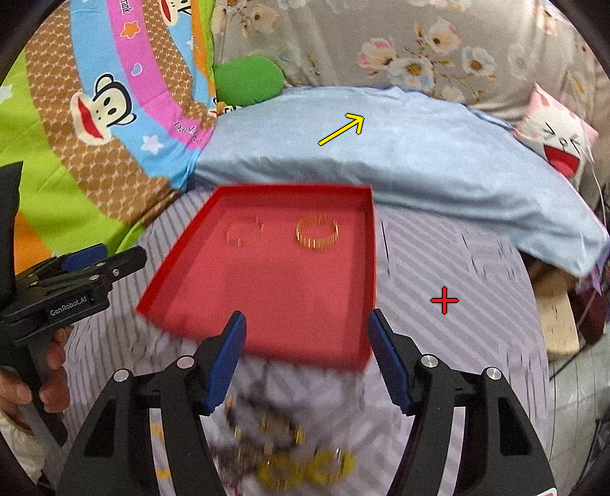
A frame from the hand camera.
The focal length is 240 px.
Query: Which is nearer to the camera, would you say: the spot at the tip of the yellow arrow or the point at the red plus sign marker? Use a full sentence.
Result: Looking at the spot at the tip of the yellow arrow and the point at the red plus sign marker, what sits nearer the lens is the point at the red plus sign marker.
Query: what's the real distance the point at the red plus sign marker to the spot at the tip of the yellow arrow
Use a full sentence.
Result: From the point at the red plus sign marker to the spot at the tip of the yellow arrow it is 57.4 cm.
